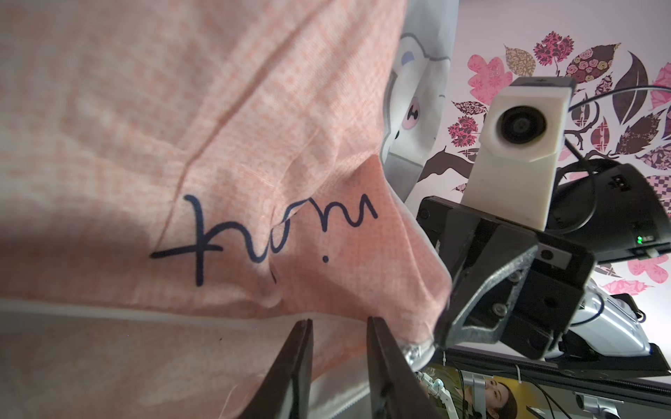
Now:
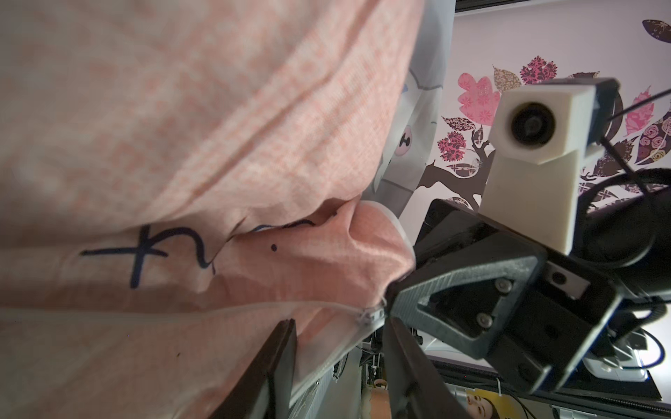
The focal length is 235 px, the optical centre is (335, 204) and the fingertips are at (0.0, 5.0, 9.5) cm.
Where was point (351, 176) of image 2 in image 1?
[355, 128]
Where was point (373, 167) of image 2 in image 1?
[376, 123]
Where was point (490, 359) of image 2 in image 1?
[505, 338]
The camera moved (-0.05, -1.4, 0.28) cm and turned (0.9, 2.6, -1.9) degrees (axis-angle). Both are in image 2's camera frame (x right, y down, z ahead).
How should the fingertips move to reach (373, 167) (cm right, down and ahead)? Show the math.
Match in image 1: (376, 123)
Lens distortion: small, but non-square pixels can throw off triangulation
Estimated depth ≈ 11.0 cm
Right of the camera = (x - centre x) × depth / focal length = (373 - 335) × 11.0 / 235 = 1.8 cm
Down from the camera = (y - centre y) × depth / focal length = (167 - 204) × 11.0 / 235 = -1.7 cm
From the fingertips = (right, down, depth) - fingertips = (1.8, -1.7, 11.0) - (0.0, 5.0, 9.5) = (1.8, -6.7, 1.5) cm
Between the fingers? no
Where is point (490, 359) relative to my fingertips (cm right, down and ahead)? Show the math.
Match in image 1: (505, 338)
Lens distortion: small, but non-square pixels can throw off triangulation
Estimated depth ≈ 13.0 cm
Right of the camera ≈ 8.6 cm
Down from the camera ≈ 8.0 cm
From the fingertips = (right, down, depth) - fingertips = (8.6, 8.0, 13.0) - (0.0, 5.0, 9.5) = (8.6, 3.0, 3.5) cm
Between the fingers? no
